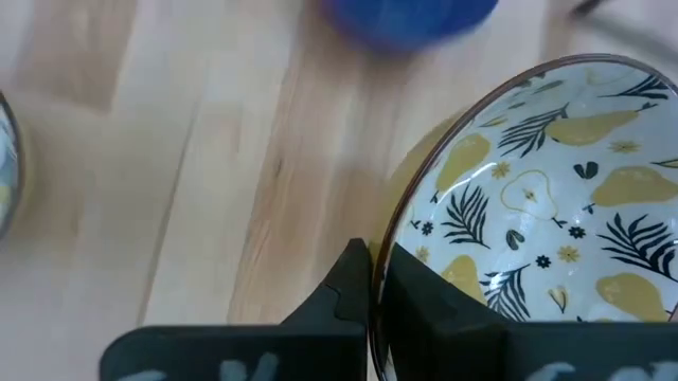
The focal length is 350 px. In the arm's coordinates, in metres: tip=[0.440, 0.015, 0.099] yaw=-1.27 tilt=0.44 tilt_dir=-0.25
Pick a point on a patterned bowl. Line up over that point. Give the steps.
Patterned bowl: at (533, 213)
Spot straight below the gripper: (315, 224)
Error right in the picture ≈ 0.079 m
Error up in the picture ≈ 0.011 m
Picture right, in the arm's axes = (cos(yaw), sin(yaw)) = (cos(-1.27), sin(-1.27)) = (0.296, -0.955)
Picture up, in the arm's axes = (-sin(yaw), cos(yaw)) = (0.955, 0.296)
Move = error right · picture right + error up · picture up = 0.079 · (0.296, -0.955) + 0.011 · (0.955, 0.296) = (0.034, -0.072) m
Goal = tip + move = (0.440, 0.015) + (0.034, -0.072) = (0.474, -0.057) m
Length of the move = √(0.034² + (-0.072)²) = 0.080 m
Lined up to begin with (within 0.02 m)? 0.080 ≥ 0.02, so no
